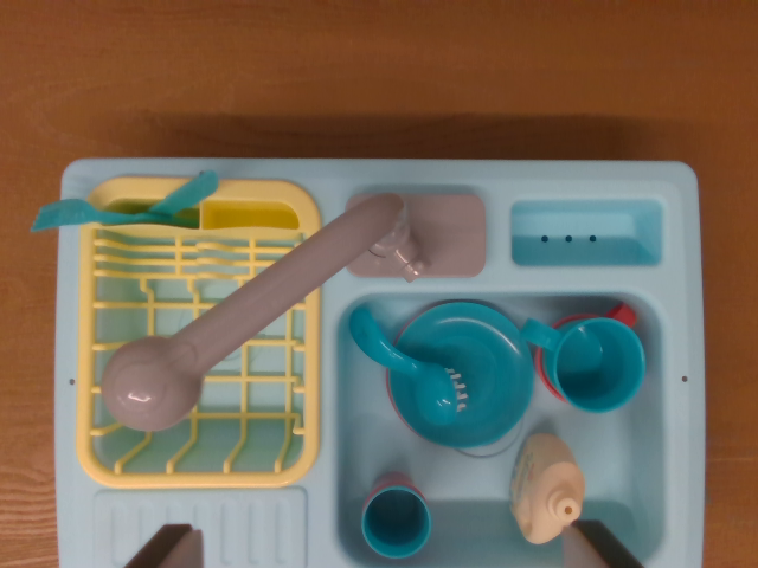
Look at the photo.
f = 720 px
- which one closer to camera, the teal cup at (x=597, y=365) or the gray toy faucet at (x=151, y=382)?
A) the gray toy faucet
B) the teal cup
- A
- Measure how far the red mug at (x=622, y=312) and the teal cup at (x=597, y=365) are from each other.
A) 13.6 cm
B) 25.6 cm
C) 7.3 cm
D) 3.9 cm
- D
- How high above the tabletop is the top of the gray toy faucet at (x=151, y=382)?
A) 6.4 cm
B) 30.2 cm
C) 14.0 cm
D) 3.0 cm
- B
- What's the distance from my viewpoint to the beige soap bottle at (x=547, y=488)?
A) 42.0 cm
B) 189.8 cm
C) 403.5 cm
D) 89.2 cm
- A
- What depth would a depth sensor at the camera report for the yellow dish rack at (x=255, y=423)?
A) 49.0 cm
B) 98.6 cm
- A
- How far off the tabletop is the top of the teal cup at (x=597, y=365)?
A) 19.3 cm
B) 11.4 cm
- B
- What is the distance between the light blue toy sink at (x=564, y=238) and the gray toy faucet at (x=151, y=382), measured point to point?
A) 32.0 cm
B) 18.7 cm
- A
